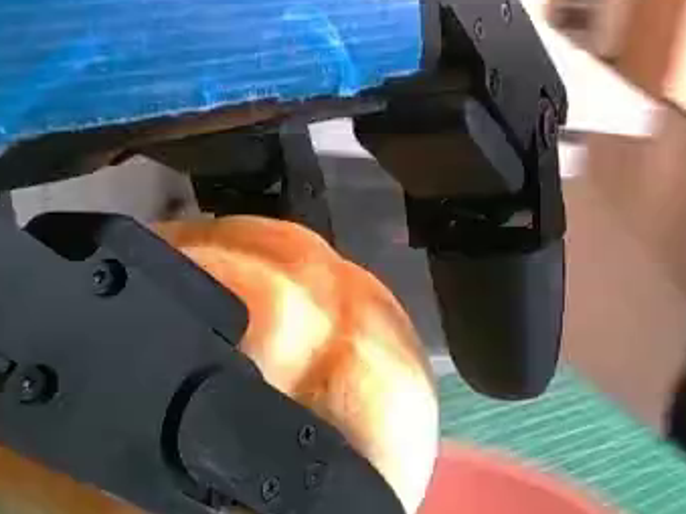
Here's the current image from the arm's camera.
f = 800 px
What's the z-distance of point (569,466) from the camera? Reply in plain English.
Somewhere near 48.4 cm.
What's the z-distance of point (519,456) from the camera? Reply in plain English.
Somewhere near 48.8 cm.
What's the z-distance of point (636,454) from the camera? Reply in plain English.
Somewhere near 50.1 cm.
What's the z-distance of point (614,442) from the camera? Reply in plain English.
Somewhere near 51.0 cm.
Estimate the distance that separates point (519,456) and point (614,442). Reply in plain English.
Approximately 7.2 cm.
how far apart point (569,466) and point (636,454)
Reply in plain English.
About 5.2 cm.
